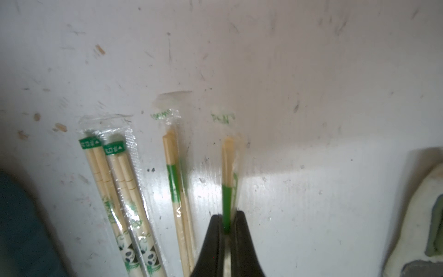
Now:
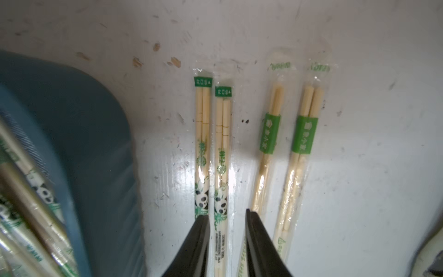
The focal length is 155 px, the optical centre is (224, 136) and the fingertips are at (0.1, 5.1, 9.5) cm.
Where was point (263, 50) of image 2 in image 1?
[146, 99]
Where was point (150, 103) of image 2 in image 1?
[49, 169]
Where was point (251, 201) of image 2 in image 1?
[179, 247]
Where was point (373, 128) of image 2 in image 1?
[291, 153]
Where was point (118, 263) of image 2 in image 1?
out of view
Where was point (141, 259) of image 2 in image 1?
out of view
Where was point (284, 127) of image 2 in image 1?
[194, 168]
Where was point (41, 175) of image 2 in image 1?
out of view
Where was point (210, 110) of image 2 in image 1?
[108, 167]
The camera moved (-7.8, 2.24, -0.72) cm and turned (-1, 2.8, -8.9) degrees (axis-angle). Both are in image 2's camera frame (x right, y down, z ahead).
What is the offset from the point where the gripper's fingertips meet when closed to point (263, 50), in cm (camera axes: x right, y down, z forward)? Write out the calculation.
Same point in image 1: (146, 99)
Lens distortion: small
Corrected for the turn = (146, 99) rotated by (1, -2.8, 8.9) degrees = (143, 83)
Disparity in x = 143 - 263 = -120 px
Pixels from centre = 143 - 224 = -81 px
Depth = (focal length · move right - pixels from centre · move ahead) / disparity = (155 · (-7.8) - (-81) · (-0.72)) / (-120) = (-1209 - 58.32) / (-120) = -1267.32 / (-120) = 10.6 cm
Right of the camera ≈ 2.7 cm
Down from the camera ≈ -5.4 cm
From the fingertips = (right, down, depth) - fingertips = (2.7, -5.4, 10.6) - (0.1, 5.1, 9.5) = (2.6, -10.5, 1.1) cm
Between the fingers? no
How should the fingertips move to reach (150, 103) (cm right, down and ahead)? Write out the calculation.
Same point in image 1: (49, 169)
Lens distortion: small
Corrected for the turn = (49, 169) rotated by (1, -2.8, 8.9) degrees = (28, 138)
Disparity in x = 28 - 150 = -122 px
Pixels from centre = 28 - 224 = -196 px
Depth = (focal length · move right - pixels from centre · move ahead) / disparity = (155 · (-7.8) - (-196) · (-0.72)) / (-122) = (-1209 - 141.12) / (-122) = -1350.12 / (-122) = 11.1 cm
Right of the camera ≈ -5.3 cm
Down from the camera ≈ -2.2 cm
From the fingertips = (right, down, depth) - fingertips = (-5.3, -2.2, 11.1) - (0.1, 5.1, 9.5) = (-5.4, -7.3, 1.6) cm
Between the fingers? no
